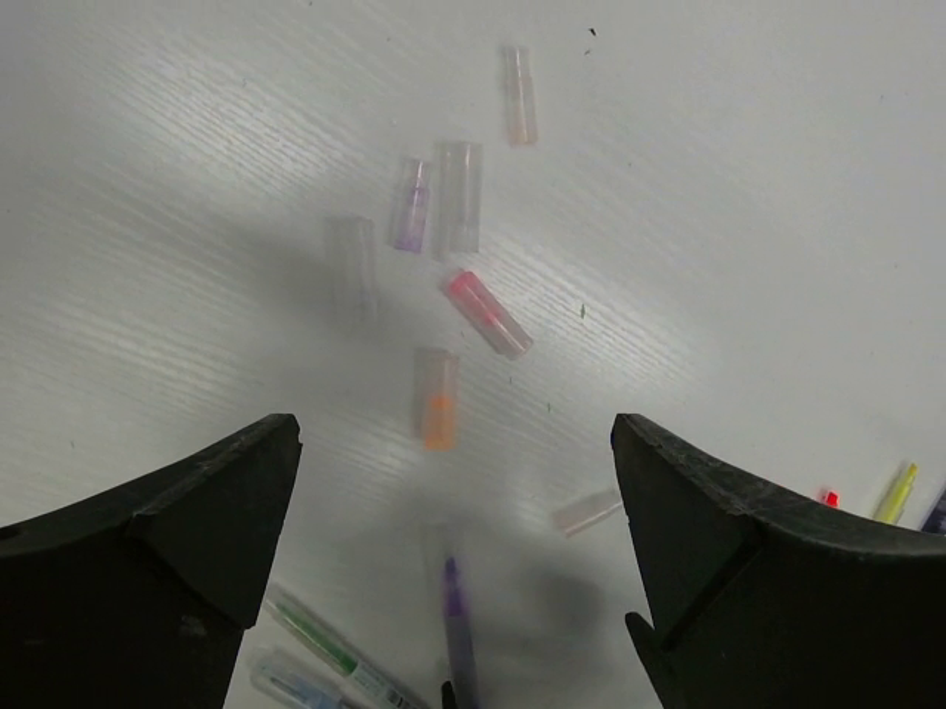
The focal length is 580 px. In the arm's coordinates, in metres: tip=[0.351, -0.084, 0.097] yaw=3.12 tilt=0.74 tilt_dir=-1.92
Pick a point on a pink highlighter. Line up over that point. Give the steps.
Pink highlighter: at (467, 294)
Going straight down, the gripper lands at: (404, 364)
Offset right in the picture: about 0.025 m
Offset up in the picture: about 0.027 m
Picture right, in the arm's axes = (cos(yaw), sin(yaw)) = (cos(3.12), sin(3.12)) = (-1.000, 0.022)
Picture up, in the arm's axes = (-sin(yaw), cos(yaw)) = (-0.022, -1.000)
Move = offset right * picture right + offset up * picture up = 0.025 * (-1.000, 0.022) + 0.027 * (-0.022, -1.000) = (-0.026, -0.026) m
Goal = tip + move = (0.351, -0.084) + (-0.026, -0.026) = (0.325, -0.110) m
Length of the move = sqrt((-0.026)^2 + (-0.026)^2) = 0.037 m
Lined up to begin with (within 0.02 m)? 0.037 >= 0.02, so no
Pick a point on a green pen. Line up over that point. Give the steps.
Green pen: at (287, 609)
Going straight down, the gripper lands at: (404, 364)
Offset right in the picture: about -0.052 m
Offset up in the picture: about -0.101 m
Picture right, in the arm's axes = (cos(yaw), sin(yaw)) = (cos(3.12), sin(3.12)) = (-1.000, 0.022)
Picture up, in the arm's axes = (-sin(yaw), cos(yaw)) = (-0.022, -1.000)
Move = offset right * picture right + offset up * picture up = -0.052 * (-1.000, 0.022) + (-0.101) * (-0.022, -1.000) = (0.054, 0.100) m
Goal = tip + move = (0.351, -0.084) + (0.054, 0.100) = (0.405, 0.016) m
Length of the move = sqrt(0.054^2 + 0.100^2) = 0.114 m
Lined up to begin with (within 0.02 m)? 0.114 >= 0.02, so no
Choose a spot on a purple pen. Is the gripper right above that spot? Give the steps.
Purple pen: at (461, 658)
Going straight down, the gripper lands at: (404, 364)
Offset right in the picture: about 0.022 m
Offset up in the picture: about -0.140 m
Picture right, in the arm's axes = (cos(yaw), sin(yaw)) = (cos(3.12), sin(3.12)) = (-1.000, 0.022)
Picture up, in the arm's axes = (-sin(yaw), cos(yaw)) = (-0.022, -1.000)
Move = offset right * picture right + offset up * picture up = 0.022 * (-1.000, 0.022) + (-0.140) * (-0.022, -1.000) = (-0.019, 0.140) m
Goal = tip + move = (0.351, -0.084) + (-0.019, 0.140) = (0.332, 0.056) m
Length of the move = sqrt((-0.019)^2 + 0.140^2) = 0.141 m
Lined up (within 0.02 m)? 0.141 >= 0.02, so no
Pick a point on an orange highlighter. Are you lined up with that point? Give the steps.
Orange highlighter: at (438, 424)
Going straight down, the gripper lands at: (404, 364)
Offset right in the picture: about 0.014 m
Offset up in the picture: about -0.026 m
Picture right, in the arm's axes = (cos(yaw), sin(yaw)) = (cos(3.12), sin(3.12)) = (-1.000, 0.022)
Picture up, in the arm's axes = (-sin(yaw), cos(yaw)) = (-0.022, -1.000)
Move = offset right * picture right + offset up * picture up = 0.014 * (-1.000, 0.022) + (-0.026) * (-0.022, -1.000) = (-0.013, 0.026) m
Goal = tip + move = (0.351, -0.084) + (-0.013, 0.026) = (0.338, -0.058) m
Length of the move = sqrt((-0.013)^2 + 0.026^2) = 0.029 m
Lined up (within 0.02 m)? 0.029 >= 0.02, so no
